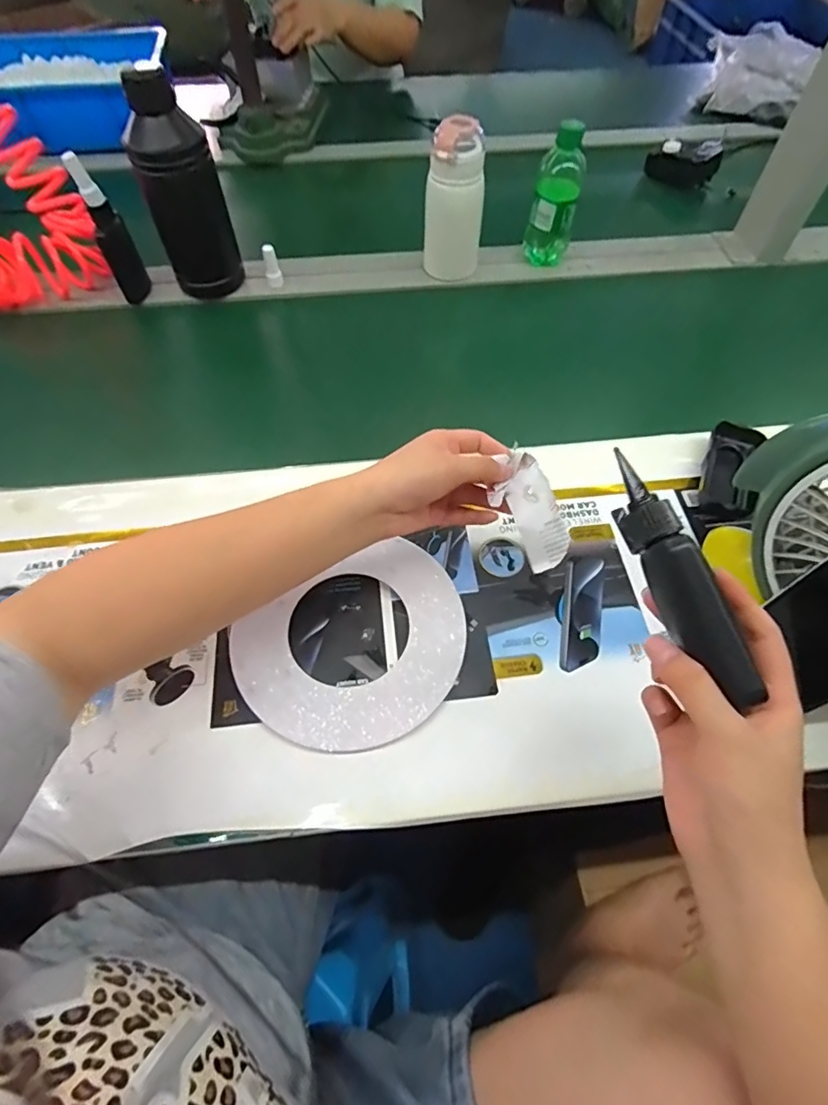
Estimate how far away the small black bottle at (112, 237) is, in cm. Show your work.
Edges: (69, 151), (144, 301)
Actual span: about 19.9 cm
Span in the image = sqrt((144 - 69)^2 + (301 - 151)^2) = 168 px
Focal length: about 520 px
Depth = focal length * actual span / span in the image = 520 * 19.9 / 168 = 61.6 cm
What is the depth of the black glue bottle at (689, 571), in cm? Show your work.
Edges: (615, 448), (744, 715)
Actual span: about 15.6 cm
Span in the image = sqrt((744 - 615)^2 + (715 - 448)^2) = 297 px
Depth = focal length * actual span / span in the image = 520 * 15.6 / 297 = 27.3 cm
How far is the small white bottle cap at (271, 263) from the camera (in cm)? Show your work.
Edges: (265, 244), (277, 288)
Actual span: about 6.0 cm
Span in the image = sqrt((277 - 265)^2 + (288 - 244)^2) = 46 px
Depth = focal length * actual span / span in the image = 520 * 6.0 / 46 = 67.8 cm
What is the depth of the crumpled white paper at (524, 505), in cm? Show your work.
Edges: (498, 458), (559, 564)
Actual span: about 9.4 cm
Span in the image = sqrt((559 - 498)^2 + (564 - 458)^2) = 122 px
Depth = focal length * actual span / span in the image = 520 * 9.4 / 122 = 40.1 cm
